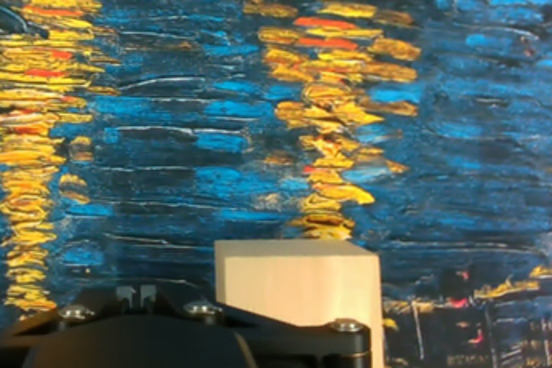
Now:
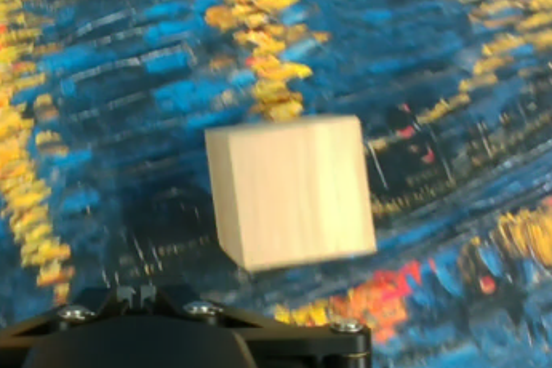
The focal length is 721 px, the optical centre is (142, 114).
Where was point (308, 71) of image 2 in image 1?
[369, 199]
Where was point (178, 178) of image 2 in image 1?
[190, 268]
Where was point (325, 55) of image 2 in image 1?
[394, 188]
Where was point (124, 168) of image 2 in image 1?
[137, 239]
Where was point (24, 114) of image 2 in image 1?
[58, 149]
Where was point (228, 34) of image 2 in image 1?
[294, 133]
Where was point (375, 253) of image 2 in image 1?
out of view
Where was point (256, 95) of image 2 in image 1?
[304, 208]
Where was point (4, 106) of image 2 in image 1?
[41, 134]
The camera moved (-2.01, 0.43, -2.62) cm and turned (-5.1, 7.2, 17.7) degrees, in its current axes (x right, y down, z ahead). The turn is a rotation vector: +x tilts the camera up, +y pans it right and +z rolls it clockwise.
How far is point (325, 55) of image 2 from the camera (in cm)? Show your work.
In image 1: (394, 188)
Lens distortion: small
With the camera's turn undone = (394, 188) rotated by (5.1, -7.2, -17.7) degrees = (298, 59)
Disparity in x = 298 - 325 = -27 px
Pixels from centre = 298 - 142 = 156 px
Depth = (focal length * move right - pixels from centre * move ahead) / disparity = (721 * (-2.01) - 156 * (-2.62)) / (-27) = (-1449.21 - (-408.72)) / (-27) = -1040.49 / (-27) = 38.5 cm
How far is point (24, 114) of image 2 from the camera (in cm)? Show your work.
In image 1: (58, 149)
Lens distortion: small
With the camera's turn undone = (58, 149) rotated by (5.1, -7.2, -17.7) degrees = (-29, 124)
Disparity in x = -29 - 24 = -53 px
Pixels from centre = -29 - 142 = -171 px
Depth = (focal length * move right - pixels from centre * move ahead) / disparity = (721 * (-2.01) - (-171) * (-2.62)) / (-53) = (-1449.21 - 448.02) / (-53) = -1897.23 / (-53) = 35.8 cm
